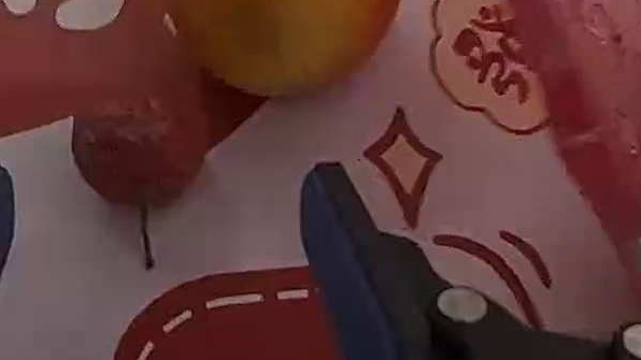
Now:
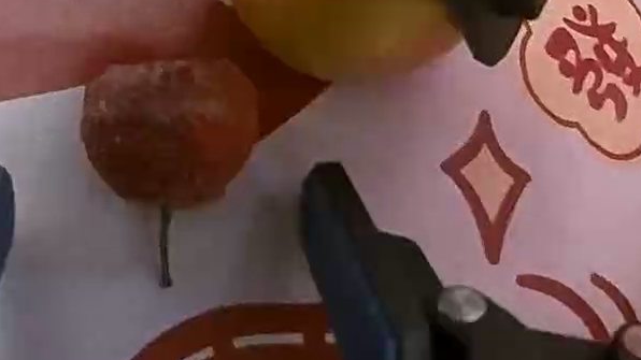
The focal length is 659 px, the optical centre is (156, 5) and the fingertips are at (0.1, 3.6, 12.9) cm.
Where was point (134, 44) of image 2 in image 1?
[108, 80]
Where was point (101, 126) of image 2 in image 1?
[88, 148]
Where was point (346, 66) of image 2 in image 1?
[284, 82]
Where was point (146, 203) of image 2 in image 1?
[128, 205]
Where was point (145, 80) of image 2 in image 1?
[120, 109]
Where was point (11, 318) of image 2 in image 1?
[14, 318]
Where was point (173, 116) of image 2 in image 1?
[144, 138]
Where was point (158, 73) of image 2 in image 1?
[129, 103]
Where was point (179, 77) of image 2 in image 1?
[146, 105]
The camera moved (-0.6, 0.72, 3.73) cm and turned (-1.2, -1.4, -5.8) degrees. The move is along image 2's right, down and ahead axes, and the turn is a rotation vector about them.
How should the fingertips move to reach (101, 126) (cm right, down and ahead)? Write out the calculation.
Match in image 1: (88, 148)
Lens distortion: too large to triangulate
Estimated depth ≈ 11.6 cm
Right of the camera = (x - centre x) * depth / focal length = (101 - 156) * 11.6 / 659 = -1.0 cm
Down from the camera = (y - centre y) * depth / focal length = (126 - 5) * 11.6 / 659 = 2.1 cm
Offset = (right, down, depth) - fingertips = (-1.0, 2.1, 11.6) - (0.1, 3.6, 12.9) = (-1.1, -1.5, -1.3) cm
Is that point where the fingertips would close? maybe
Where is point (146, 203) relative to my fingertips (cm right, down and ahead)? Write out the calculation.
Match in image 1: (128, 205)
Lens distortion: too large to triangulate
Estimated depth ≈ 11.8 cm
Right of the camera ≈ -0.2 cm
Down from the camera ≈ 3.7 cm
Offset = (right, down, depth) - fingertips = (-0.2, 3.7, 11.8) - (0.1, 3.6, 12.9) = (-0.3, 0.1, -1.1) cm
Is that point where the fingertips would close? yes
